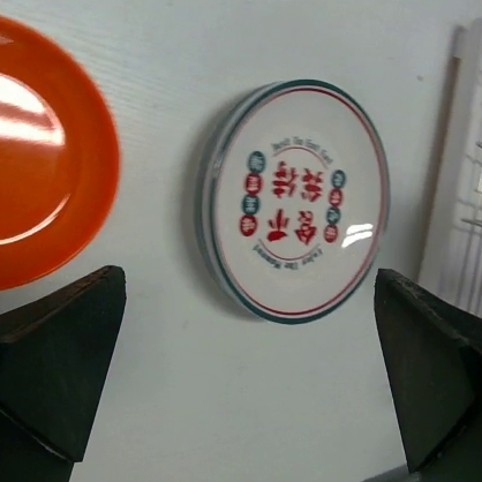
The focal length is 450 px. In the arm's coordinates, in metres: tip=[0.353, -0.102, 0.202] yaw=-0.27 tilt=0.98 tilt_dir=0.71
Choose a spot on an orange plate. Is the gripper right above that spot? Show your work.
Orange plate: pixel (12, 159)
Where the gripper would land: (80, 228)
Error right in the image ≈ -0.033 m
Error up in the image ≈ 0.042 m
Image right, in the arm's axes = (cos(yaw), sin(yaw)) = (cos(-0.27), sin(-0.27)) = (0.964, -0.267)
Image up, in the arm's axes = (-sin(yaw), cos(yaw)) = (0.267, 0.964)
Move = error right · image right + error up · image up = -0.033 · (0.964, -0.267) + 0.042 · (0.267, 0.964) = (-0.021, 0.049) m
Target = tip + move = (0.353, -0.102) + (-0.021, 0.049) = (0.332, -0.053) m
Distance to move = √((-0.021)² + 0.049²) = 0.053 m
Lined up (within 0.02 m)? 0.053 ≥ 0.02, so no
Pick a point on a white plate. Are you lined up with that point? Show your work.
White plate: pixel (291, 242)
Where the gripper would land: (80, 228)
Error right in the image ≈ 0.173 m
Error up in the image ≈ -0.025 m
Image right, in the arm's axes = (cos(yaw), sin(yaw)) = (cos(-0.27), sin(-0.27)) = (0.964, -0.267)
Image up, in the arm's axes = (-sin(yaw), cos(yaw)) = (0.267, 0.964)
Move = error right · image right + error up · image up = 0.173 · (0.964, -0.267) + (-0.025) · (0.267, 0.964) = (0.160, -0.070) m
Target = tip + move = (0.353, -0.102) + (0.160, -0.070) = (0.513, -0.172) m
Distance to move = √(0.160² + (-0.070)²) = 0.175 m
Lined up (within 0.02 m)? 0.175 ≥ 0.02, so no
